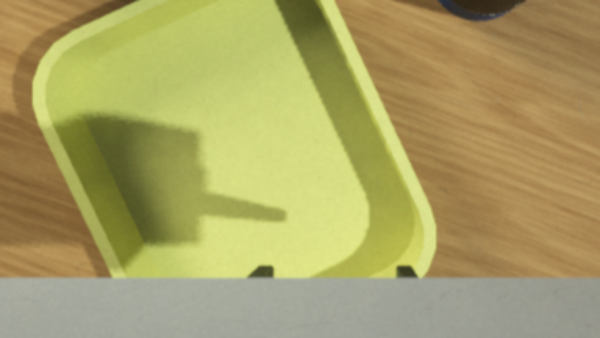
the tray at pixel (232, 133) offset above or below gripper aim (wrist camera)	up: 5 centimetres
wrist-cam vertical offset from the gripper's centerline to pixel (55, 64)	up: 9 centimetres
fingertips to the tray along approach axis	5 centimetres
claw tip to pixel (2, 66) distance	21 centimetres
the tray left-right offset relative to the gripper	left: 6 centimetres
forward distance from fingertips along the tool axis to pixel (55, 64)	3 centimetres
